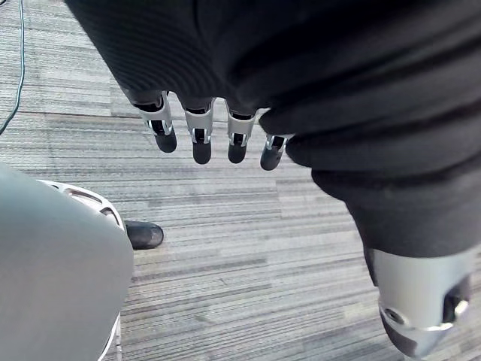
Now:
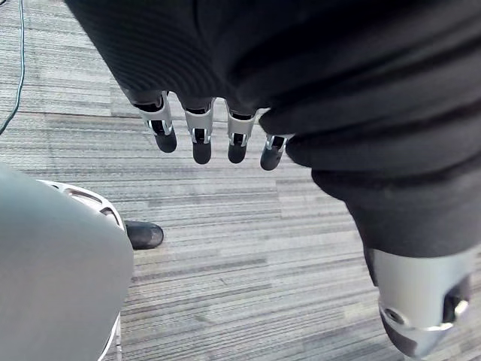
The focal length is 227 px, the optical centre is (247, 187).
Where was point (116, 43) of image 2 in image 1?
on the gripper
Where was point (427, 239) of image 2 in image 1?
on the gripper
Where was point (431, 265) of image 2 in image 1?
on the gripper
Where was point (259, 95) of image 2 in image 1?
on the gripper
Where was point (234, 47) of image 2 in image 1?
on the gripper
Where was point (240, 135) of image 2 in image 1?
on the gripper
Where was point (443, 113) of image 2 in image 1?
on the gripper
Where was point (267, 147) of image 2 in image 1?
on the gripper
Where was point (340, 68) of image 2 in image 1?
on the gripper
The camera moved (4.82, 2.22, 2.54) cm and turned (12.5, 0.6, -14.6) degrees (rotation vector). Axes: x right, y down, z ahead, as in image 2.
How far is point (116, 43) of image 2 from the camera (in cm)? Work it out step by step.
Match in image 1: it moves with the camera, so can't triangulate
Depth by eye ≈ 7.2 cm
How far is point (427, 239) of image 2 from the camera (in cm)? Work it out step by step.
Match in image 1: it moves with the camera, so can't triangulate
Depth by eye ≈ 6.6 cm
